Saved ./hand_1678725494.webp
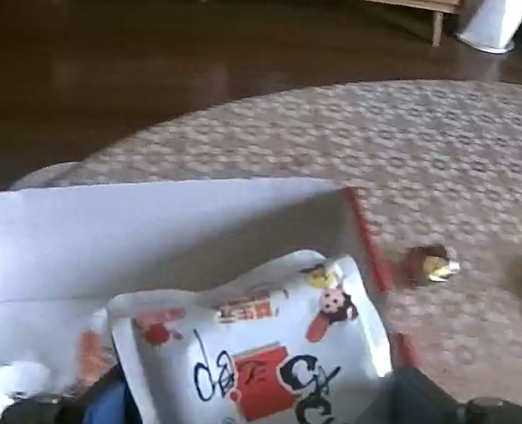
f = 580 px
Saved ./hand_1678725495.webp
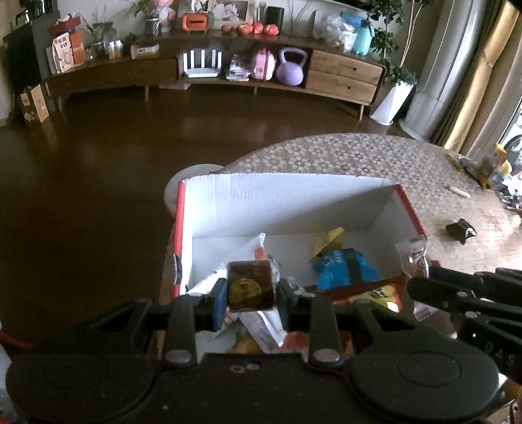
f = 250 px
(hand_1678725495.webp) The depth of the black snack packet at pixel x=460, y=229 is 0.39 meters.
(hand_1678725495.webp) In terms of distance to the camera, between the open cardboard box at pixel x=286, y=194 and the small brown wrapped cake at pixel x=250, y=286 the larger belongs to the open cardboard box.
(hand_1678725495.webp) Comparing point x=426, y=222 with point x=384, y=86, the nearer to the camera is point x=426, y=222.
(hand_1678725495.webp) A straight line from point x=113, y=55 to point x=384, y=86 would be 1.93 meters long.
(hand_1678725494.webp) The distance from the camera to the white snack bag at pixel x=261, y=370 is 0.13 meters.
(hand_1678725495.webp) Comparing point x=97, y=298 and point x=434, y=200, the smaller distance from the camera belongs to point x=434, y=200.
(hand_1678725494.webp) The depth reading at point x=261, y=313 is 0.14 meters.
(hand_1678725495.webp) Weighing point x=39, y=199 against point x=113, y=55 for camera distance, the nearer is point x=39, y=199.
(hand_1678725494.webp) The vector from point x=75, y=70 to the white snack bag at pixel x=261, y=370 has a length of 1.58 meters.
